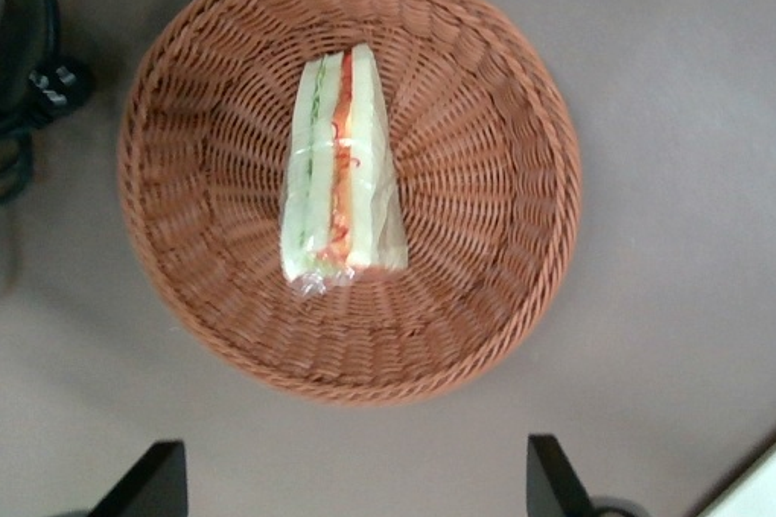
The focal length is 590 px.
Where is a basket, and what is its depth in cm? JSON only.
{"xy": [528, 174], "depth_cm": 38.6}
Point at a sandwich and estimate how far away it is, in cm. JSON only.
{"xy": [341, 181], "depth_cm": 31.9}
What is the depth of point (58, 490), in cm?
51.7
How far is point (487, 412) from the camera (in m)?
0.468
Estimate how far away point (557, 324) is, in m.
0.443
